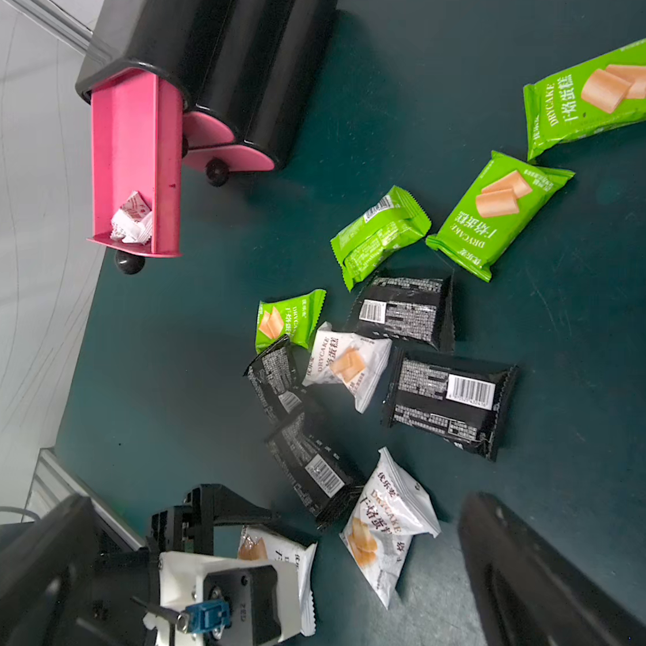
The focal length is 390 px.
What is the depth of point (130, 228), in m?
0.400
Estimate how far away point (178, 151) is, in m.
0.368
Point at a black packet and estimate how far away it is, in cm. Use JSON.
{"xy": [448, 394], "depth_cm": 25.5}
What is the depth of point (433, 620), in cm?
24.1
